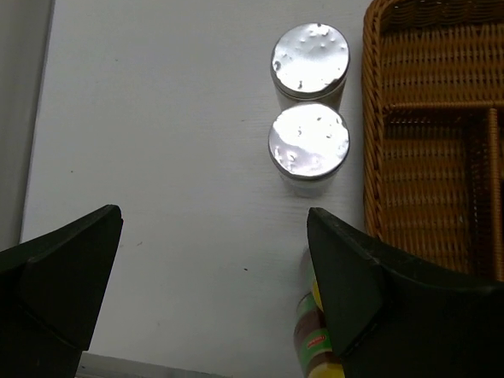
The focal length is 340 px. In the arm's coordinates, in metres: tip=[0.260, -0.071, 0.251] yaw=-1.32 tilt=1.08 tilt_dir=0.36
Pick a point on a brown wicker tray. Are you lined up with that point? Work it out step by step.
Brown wicker tray: pixel (432, 83)
Going straight down, the gripper lands at: (264, 230)
Gap right in the image: about 0.187 m
Gap up in the image: about 0.155 m
Image right, in the arm's axes = (cos(yaw), sin(yaw)) = (cos(-1.32), sin(-1.32)) = (0.248, -0.969)
Image up, in the arm's axes = (-sin(yaw), cos(yaw)) = (0.969, 0.248)
Move = gap right * image right + gap up * image up = 0.187 * (0.248, -0.969) + 0.155 * (0.969, 0.248) = (0.197, -0.143) m
Goal = tip + move = (0.260, -0.071) + (0.197, -0.143) = (0.457, -0.214) m
Distance to move = sqrt(0.197^2 + (-0.143)^2) = 0.243 m
Lined up (within 0.02 m)? 0.243 >= 0.02, so no
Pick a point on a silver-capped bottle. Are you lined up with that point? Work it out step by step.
Silver-capped bottle: pixel (311, 54)
Going straight down, the gripper lands at: (264, 230)
Gap right in the image: about 0.053 m
Gap up in the image: about 0.125 m
Image right, in the arm's axes = (cos(yaw), sin(yaw)) = (cos(-1.32), sin(-1.32)) = (0.248, -0.969)
Image up, in the arm's axes = (-sin(yaw), cos(yaw)) = (0.969, 0.248)
Move = gap right * image right + gap up * image up = 0.053 * (0.248, -0.969) + 0.125 * (0.969, 0.248) = (0.134, -0.020) m
Goal = tip + move = (0.260, -0.071) + (0.134, -0.020) = (0.394, -0.091) m
Distance to move = sqrt(0.134^2 + (-0.020)^2) = 0.135 m
Lined up (within 0.02 m)? 0.135 >= 0.02, so no
